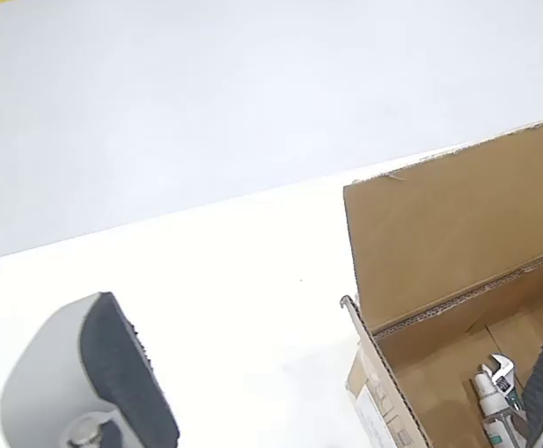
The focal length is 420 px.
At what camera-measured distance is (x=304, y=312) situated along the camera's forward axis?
485 mm

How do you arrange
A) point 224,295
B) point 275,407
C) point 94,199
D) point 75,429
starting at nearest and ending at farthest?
point 75,429, point 275,407, point 224,295, point 94,199

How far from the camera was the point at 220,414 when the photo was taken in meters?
0.43

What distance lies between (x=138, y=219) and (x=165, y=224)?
31.35 inches

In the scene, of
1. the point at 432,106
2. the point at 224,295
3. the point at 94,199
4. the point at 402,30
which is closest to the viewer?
the point at 224,295

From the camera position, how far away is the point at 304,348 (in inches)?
18.14

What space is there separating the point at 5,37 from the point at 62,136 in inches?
24.06

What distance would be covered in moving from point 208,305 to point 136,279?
93mm

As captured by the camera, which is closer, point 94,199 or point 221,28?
point 94,199

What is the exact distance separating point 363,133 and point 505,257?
1.23 metres

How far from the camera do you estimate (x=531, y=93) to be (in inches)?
63.07

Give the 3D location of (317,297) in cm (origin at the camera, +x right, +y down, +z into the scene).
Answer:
(5.4, 8.7, 49.5)

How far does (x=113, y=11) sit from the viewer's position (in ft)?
6.23

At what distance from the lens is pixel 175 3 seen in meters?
1.92

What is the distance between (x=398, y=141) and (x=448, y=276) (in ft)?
4.08

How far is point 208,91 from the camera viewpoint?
162.4 centimetres

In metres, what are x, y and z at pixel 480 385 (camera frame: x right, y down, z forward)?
(0.223, 0.170, 0.401)

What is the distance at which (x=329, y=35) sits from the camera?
1800 millimetres

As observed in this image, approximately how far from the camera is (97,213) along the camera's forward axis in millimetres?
1339

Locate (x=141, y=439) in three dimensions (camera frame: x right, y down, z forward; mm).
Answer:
(-30, 48, 92)

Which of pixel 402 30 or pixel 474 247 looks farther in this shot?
pixel 402 30

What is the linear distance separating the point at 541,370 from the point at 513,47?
2.07 meters

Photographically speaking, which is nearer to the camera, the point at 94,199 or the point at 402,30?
the point at 94,199
